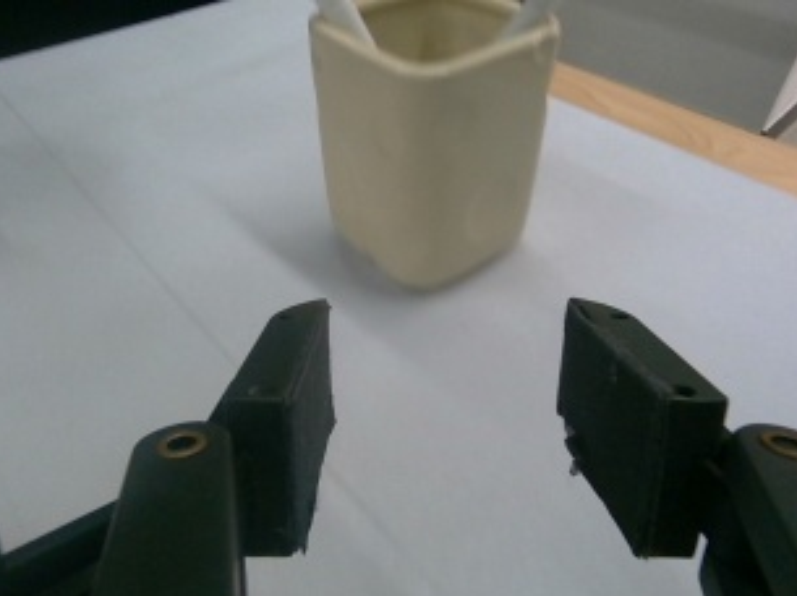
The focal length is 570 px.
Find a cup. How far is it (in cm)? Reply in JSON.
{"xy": [432, 139], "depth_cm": 20.5}
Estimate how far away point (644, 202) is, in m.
0.32
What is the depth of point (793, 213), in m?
0.31
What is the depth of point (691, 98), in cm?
158.5
